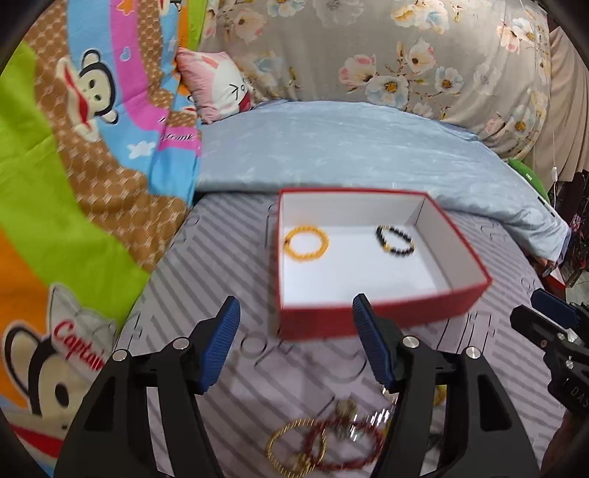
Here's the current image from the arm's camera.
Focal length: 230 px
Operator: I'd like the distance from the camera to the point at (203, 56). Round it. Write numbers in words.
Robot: sixty centimetres
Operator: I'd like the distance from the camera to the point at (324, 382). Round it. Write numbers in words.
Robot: eighteen centimetres
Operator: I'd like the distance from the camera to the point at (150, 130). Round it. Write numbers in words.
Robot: thirty-nine centimetres
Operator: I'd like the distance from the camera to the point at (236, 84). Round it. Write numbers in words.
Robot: seventy-seven centimetres
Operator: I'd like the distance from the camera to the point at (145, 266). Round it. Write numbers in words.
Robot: thirty-one centimetres
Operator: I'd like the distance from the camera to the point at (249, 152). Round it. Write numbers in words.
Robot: forty-eight centimetres
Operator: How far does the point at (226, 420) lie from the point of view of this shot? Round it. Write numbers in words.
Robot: fourteen centimetres
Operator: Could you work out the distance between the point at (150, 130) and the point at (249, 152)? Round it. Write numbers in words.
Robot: twenty-four centimetres
